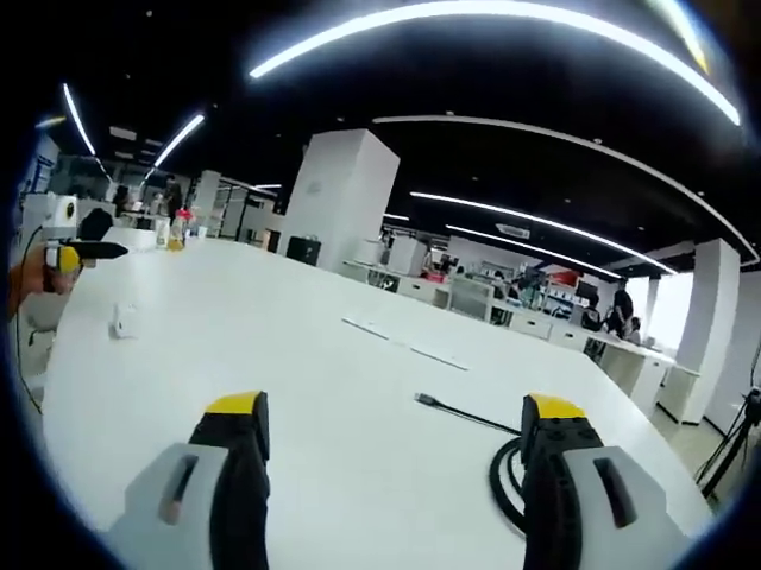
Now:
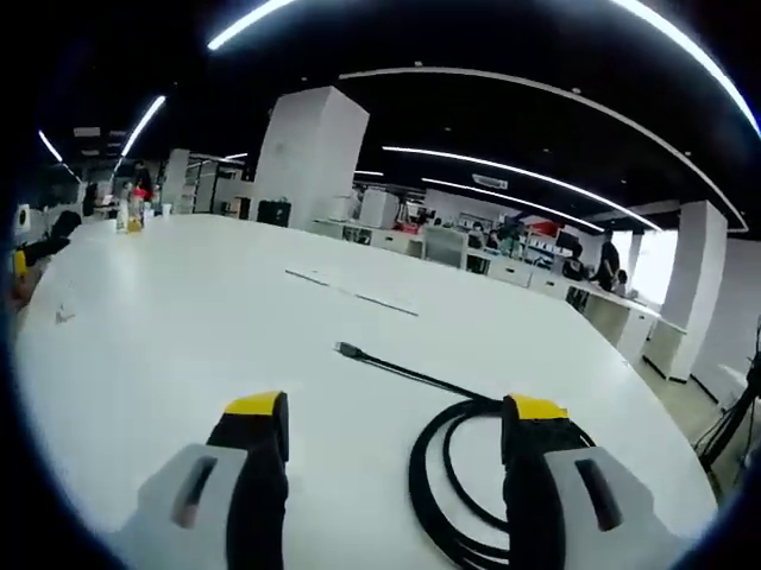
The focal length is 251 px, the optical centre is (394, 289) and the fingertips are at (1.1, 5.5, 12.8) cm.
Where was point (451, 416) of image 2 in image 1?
[507, 450]
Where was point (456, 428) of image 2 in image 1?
[512, 458]
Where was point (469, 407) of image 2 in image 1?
[520, 443]
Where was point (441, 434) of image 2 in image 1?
[504, 464]
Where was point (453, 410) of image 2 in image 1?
[508, 445]
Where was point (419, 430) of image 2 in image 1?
[488, 465]
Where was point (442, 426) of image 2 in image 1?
[503, 458]
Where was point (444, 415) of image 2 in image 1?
[502, 449]
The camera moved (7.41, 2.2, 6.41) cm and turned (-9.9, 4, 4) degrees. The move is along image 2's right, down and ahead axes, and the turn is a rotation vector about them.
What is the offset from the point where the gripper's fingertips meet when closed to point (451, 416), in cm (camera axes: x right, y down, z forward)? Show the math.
Match in image 1: (507, 450)
Lens distortion: too large to triangulate
Depth by eye ≈ 17.7 cm
Right of the camera ≈ 4.5 cm
Down from the camera ≈ 10.1 cm
Offset = (right, down, depth) − fingertips = (4.5, 10.1, 17.7) − (1.1, 5.5, 12.8) = (3.4, 4.6, 4.9) cm
Between the fingers? no
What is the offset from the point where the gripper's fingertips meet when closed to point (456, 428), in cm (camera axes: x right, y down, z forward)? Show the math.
Match in image 1: (512, 458)
Lens distortion: too large to triangulate
Depth by eye ≈ 16.8 cm
Right of the camera ≈ 4.7 cm
Down from the camera ≈ 10.7 cm
Offset = (right, down, depth) − fingertips = (4.7, 10.7, 16.8) − (1.1, 5.5, 12.8) = (3.6, 5.2, 4.0) cm
Between the fingers? no
